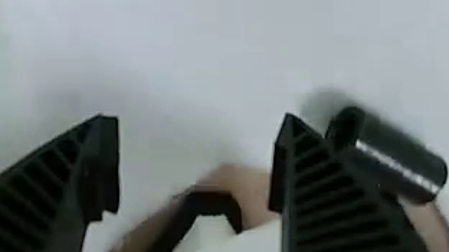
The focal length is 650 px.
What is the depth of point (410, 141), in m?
0.193
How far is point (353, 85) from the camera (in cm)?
19.6
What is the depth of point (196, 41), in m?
0.191
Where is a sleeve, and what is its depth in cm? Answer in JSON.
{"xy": [387, 150], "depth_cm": 18.8}
